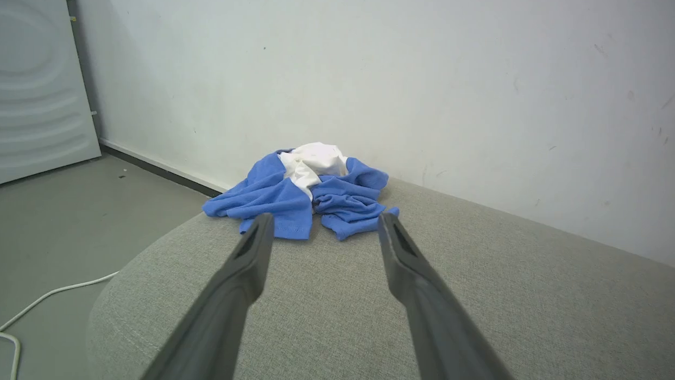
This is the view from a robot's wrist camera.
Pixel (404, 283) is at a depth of 7.8 cm.
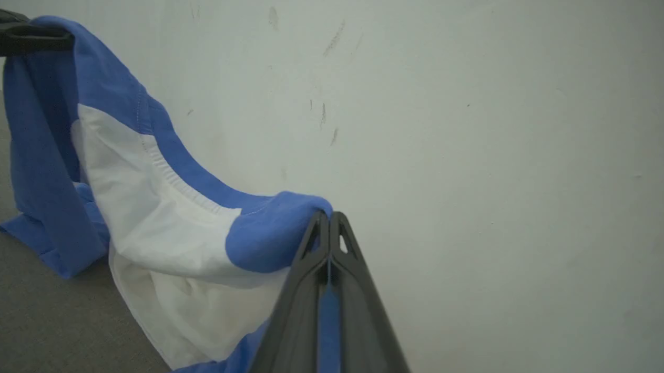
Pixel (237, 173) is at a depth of 25.7 cm.
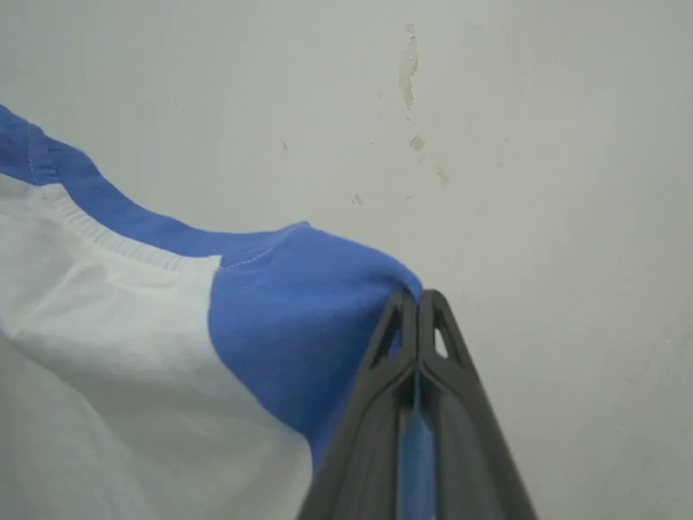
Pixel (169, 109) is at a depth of 63.3 cm.
